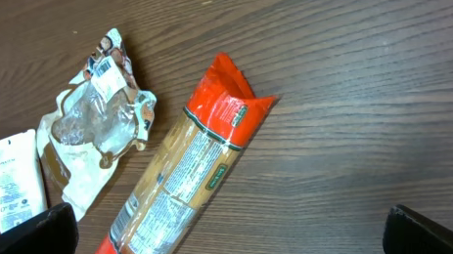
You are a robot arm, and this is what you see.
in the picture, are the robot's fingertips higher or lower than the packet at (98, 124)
Lower.
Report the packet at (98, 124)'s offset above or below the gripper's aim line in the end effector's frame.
Down: 11.8 centimeters.
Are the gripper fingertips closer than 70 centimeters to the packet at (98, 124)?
Yes.
